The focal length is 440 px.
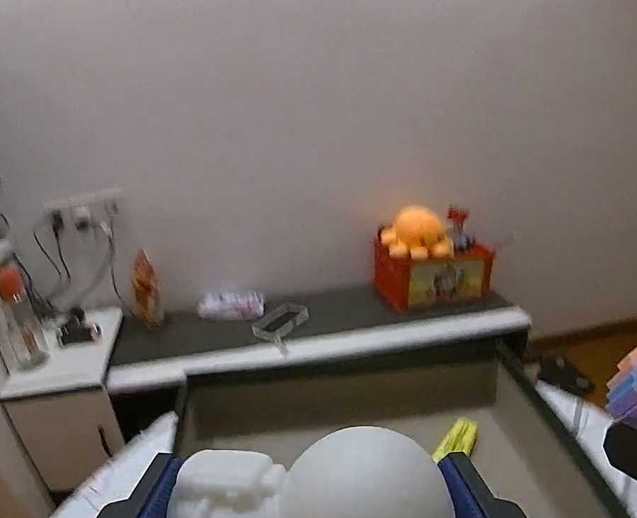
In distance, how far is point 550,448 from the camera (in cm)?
27.0

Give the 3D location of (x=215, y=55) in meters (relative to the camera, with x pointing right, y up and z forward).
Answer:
(-0.268, 0.563, 1.080)

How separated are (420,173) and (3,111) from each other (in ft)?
4.113

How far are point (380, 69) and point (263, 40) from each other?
34.4 cm

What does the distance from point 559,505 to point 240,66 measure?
1.177 m

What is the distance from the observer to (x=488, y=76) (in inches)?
50.81

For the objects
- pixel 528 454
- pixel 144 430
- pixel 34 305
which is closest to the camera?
pixel 528 454

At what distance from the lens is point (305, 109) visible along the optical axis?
1.192 m

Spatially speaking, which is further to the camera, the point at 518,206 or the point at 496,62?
the point at 518,206

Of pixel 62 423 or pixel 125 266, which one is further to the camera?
pixel 125 266

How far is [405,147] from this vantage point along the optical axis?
1.304m

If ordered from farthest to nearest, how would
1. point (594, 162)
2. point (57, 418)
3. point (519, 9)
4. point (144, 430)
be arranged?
point (594, 162) → point (519, 9) → point (144, 430) → point (57, 418)

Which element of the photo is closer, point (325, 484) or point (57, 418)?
point (325, 484)

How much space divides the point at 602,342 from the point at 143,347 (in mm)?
1994

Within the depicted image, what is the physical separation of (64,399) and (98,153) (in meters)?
0.653

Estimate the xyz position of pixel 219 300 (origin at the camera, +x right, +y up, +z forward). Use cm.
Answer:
(-29.3, -11.7, 126.8)

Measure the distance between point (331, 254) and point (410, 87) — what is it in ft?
1.903

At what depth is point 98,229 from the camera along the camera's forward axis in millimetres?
1131

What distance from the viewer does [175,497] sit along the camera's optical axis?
9.0 cm

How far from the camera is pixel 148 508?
79 millimetres

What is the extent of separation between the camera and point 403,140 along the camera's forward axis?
1294 mm

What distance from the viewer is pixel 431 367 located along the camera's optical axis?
1.180 ft

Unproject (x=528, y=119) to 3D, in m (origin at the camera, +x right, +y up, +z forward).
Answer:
(0.734, 0.526, 1.378)
